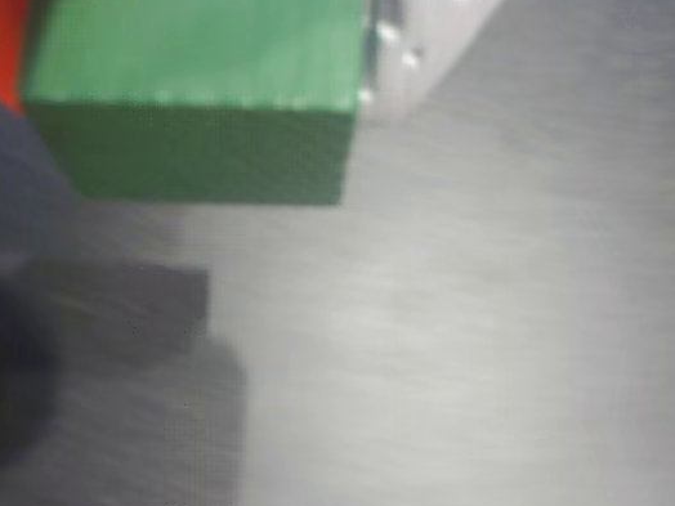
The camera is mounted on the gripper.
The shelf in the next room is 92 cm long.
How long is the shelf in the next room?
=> The shelf in the next room is 92 cm long.
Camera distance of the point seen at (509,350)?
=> From the viewpoint of this photo, the point seen at (509,350) is 112 millimetres away.
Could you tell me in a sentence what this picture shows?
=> It is a blurry close-up of a green block on a pale grey surface, with a bit of something orange at the left edge, a shiny whitish item behind the block and dark shadows at the lower left.
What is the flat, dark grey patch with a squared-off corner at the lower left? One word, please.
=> Shadow
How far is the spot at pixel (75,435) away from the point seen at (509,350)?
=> A string stretched from the spot at pixel (75,435) to the point seen at (509,350) would measure 56 millimetres.
